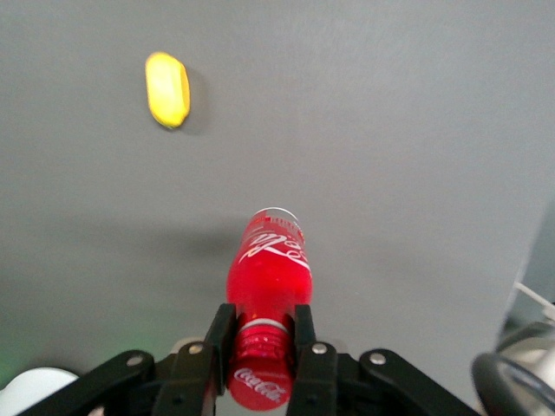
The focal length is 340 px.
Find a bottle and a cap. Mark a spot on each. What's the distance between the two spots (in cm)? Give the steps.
Bottle: at (269, 279), depth ~ 15.7 cm
Cap: at (261, 366), depth ~ 11.5 cm
Offset in the image plane ~ 2.1 cm
Depth offset = 15.7 - 11.5 = 4.2 cm
Straight-line distance = sqrt(offset in the image plane**2 + depth offset**2) = sqrt(2.1**2 + 4.2**2) = 4.7 cm
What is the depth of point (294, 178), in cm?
45.7
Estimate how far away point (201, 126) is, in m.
0.44
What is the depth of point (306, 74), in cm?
42.6
